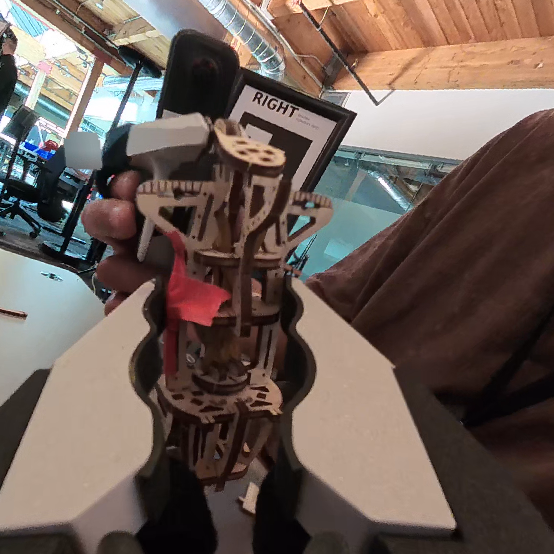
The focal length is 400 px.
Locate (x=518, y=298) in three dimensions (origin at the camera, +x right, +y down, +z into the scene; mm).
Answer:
(187, 23, 347)

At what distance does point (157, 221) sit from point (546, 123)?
41.1 centimetres

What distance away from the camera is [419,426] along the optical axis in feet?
0.26

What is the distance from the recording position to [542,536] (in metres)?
0.06

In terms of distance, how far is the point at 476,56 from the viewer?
416.2 cm

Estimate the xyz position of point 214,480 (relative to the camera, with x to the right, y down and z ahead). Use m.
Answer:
(-0.024, 0.076, 0.137)

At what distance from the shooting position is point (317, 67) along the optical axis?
5.19 metres

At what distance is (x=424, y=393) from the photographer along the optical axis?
0.09m

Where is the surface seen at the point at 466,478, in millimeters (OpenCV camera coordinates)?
(32, 36, 70)

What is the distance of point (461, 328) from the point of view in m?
0.36

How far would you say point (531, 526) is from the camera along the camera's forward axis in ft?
0.21

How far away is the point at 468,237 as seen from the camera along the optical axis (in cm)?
39.6

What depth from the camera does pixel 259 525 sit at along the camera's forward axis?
253mm
